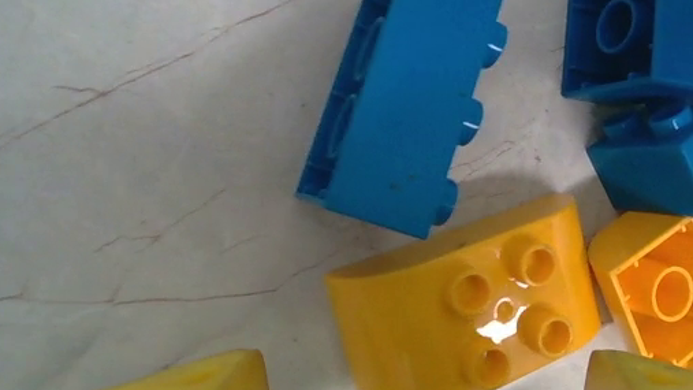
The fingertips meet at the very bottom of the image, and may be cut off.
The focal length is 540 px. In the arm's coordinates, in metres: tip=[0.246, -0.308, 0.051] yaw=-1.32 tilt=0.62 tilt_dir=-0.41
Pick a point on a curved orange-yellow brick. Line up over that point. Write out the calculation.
Curved orange-yellow brick: at (465, 305)
Where the gripper would land: (395, 355)
Offset right in the picture ≈ 0.013 m
Offset up in the picture ≈ 0.010 m
Picture right, in the arm's axes = (cos(yaw), sin(yaw)) = (cos(-1.32), sin(-1.32)) = (0.248, -0.969)
Picture up, in the arm's axes = (-sin(yaw), cos(yaw)) = (0.969, 0.248)
Move = offset right × picture right + offset up × picture up = 0.013 × (0.248, -0.969) + 0.010 × (0.969, 0.248) = (0.013, -0.010) m
Goal = tip + move = (0.246, -0.308) + (0.013, -0.010) = (0.259, -0.318) m
Length of the move = √(0.013² + (-0.010)²) = 0.016 m
Lined up before the move (within 0.02 m)? 0.016 < 0.02, so yes
